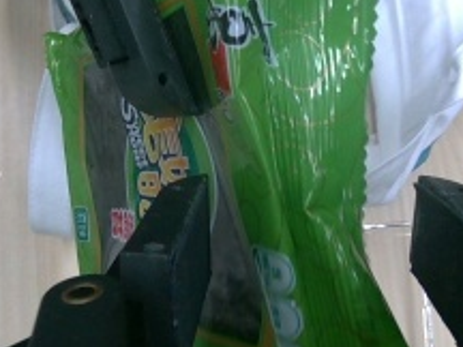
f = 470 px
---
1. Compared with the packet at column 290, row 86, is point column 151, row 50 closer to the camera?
No
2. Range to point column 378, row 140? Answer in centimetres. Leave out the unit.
27.5
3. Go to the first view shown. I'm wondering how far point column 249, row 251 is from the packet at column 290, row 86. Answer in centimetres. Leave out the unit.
3.5
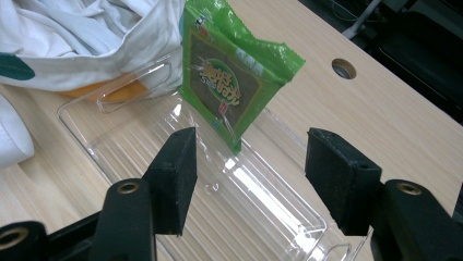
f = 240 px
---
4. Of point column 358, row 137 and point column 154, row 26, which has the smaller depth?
point column 154, row 26
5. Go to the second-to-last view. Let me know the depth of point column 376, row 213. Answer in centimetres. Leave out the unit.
33.5
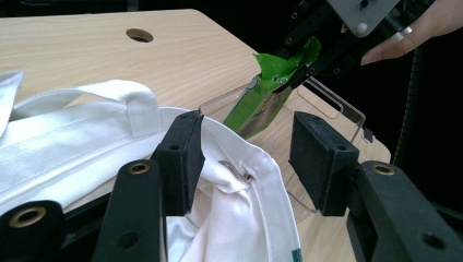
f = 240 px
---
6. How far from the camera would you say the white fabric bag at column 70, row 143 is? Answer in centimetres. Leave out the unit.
17.0
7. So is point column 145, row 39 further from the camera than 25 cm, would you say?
Yes
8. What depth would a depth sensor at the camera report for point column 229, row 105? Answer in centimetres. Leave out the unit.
40.7
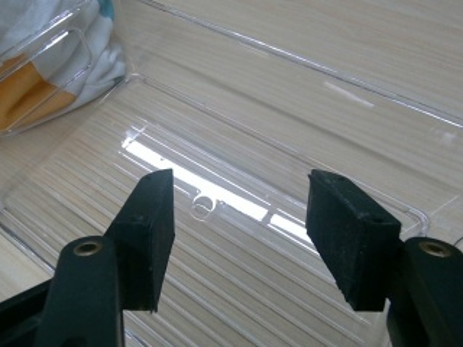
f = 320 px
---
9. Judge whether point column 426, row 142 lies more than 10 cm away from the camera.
Yes
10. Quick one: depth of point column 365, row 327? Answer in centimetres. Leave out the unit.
17.6
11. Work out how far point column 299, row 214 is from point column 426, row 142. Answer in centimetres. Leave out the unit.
11.7
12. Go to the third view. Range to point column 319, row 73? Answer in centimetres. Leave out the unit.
22.4
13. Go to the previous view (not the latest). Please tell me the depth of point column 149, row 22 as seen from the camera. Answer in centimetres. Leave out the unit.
49.4
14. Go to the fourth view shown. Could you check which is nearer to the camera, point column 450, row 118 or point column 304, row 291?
point column 304, row 291
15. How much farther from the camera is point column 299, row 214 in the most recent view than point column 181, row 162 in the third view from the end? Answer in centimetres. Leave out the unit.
13.5
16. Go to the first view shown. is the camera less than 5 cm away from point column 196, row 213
No
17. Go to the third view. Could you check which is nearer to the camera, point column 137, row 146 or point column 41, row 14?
point column 137, row 146
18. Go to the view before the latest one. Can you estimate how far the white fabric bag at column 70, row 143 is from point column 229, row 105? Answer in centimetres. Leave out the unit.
26.8
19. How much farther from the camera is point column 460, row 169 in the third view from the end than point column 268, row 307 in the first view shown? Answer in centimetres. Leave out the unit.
28.0
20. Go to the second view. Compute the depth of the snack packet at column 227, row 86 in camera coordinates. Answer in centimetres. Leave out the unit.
22.9
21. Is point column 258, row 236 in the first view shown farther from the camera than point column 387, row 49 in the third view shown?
No
